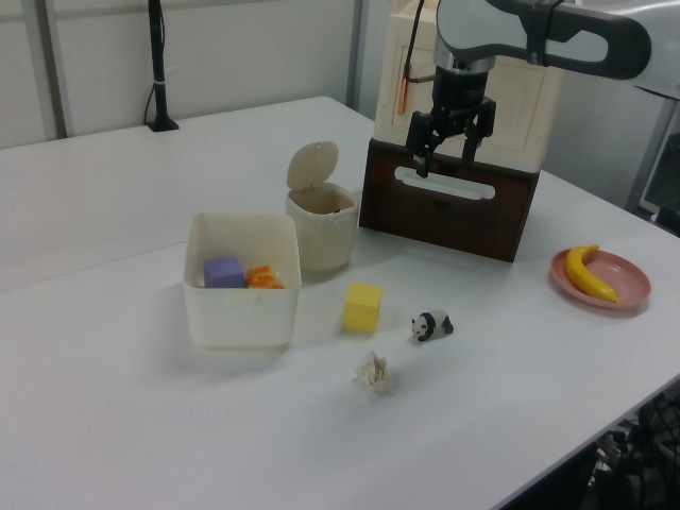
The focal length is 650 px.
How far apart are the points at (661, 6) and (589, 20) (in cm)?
6.5
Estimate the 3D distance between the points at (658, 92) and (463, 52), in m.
0.215
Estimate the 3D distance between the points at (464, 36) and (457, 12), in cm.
2.8
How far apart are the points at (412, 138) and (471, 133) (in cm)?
9.8
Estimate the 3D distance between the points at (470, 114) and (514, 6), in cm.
28.4
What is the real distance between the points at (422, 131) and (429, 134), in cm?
3.5
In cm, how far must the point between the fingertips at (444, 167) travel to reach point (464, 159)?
4.4
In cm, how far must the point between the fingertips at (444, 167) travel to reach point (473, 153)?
5.0
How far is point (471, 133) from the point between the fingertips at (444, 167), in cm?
6.7
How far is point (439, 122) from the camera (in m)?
0.942
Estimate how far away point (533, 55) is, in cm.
69.1
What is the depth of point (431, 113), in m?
0.944
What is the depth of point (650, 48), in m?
0.618
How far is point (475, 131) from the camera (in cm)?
98.3
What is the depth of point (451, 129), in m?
0.951
